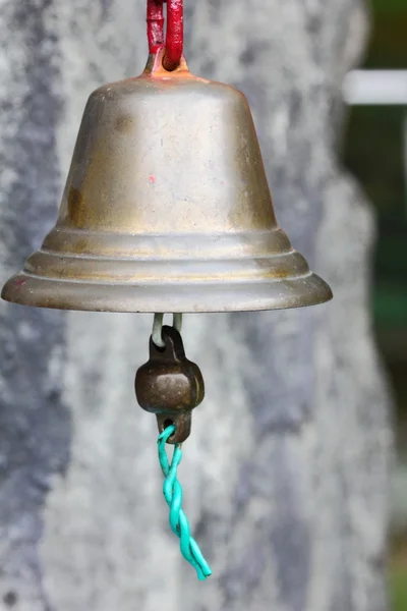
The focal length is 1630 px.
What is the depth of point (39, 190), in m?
0.896
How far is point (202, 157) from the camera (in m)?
0.693
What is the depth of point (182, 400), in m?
0.693
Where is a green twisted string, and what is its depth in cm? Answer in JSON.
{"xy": [176, 506], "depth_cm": 68.3}
